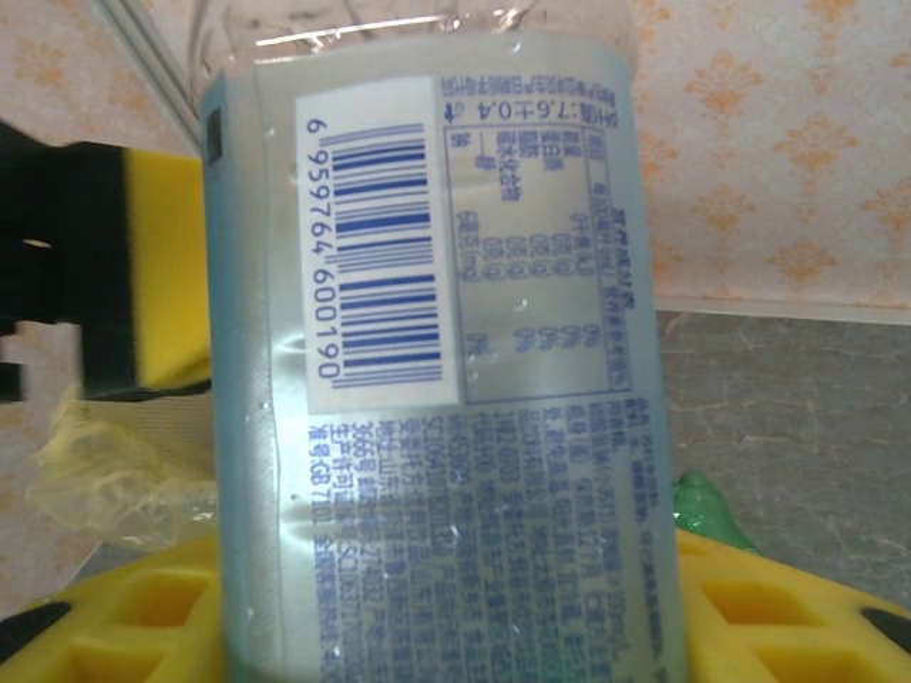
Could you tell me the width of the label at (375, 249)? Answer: The true width of the label at (375, 249) is 0.6 inches.
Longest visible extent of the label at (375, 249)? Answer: Taking its longest dimension, the label at (375, 249) measures about 1.3 inches.
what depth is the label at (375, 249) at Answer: The depth at the label at (375, 249) is 2.2 inches.
